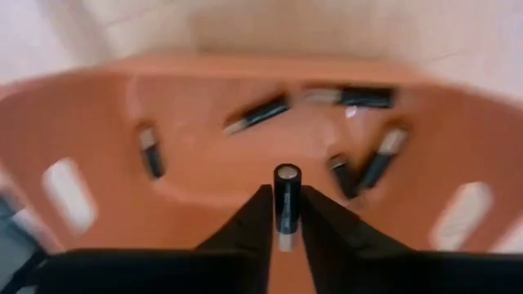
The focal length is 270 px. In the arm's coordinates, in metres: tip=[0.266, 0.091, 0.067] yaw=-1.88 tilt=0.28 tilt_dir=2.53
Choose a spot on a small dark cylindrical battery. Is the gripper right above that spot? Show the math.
Small dark cylindrical battery: at (285, 196)
Going straight down, the gripper lands at: (288, 193)
Error right in the image: about -0.002 m
Error up in the image: about 0.009 m
Image right, in the arm's axes = (cos(yaw), sin(yaw)) = (cos(-1.88), sin(-1.88)) = (-0.304, -0.953)
Image up, in the arm's axes = (-sin(yaw), cos(yaw)) = (0.953, -0.304)
Move = error right * image right + error up * image up = -0.002 * (-0.304, -0.953) + 0.009 * (0.953, -0.304) = (0.009, -0.001) m
Target = tip + move = (0.266, 0.091) + (0.009, -0.001) = (0.275, 0.090) m
Length of the move = sqrt(0.009^2 + (-0.001)^2) = 0.009 m
Lined up (within 0.02 m)? 0.009 < 0.02, so yes
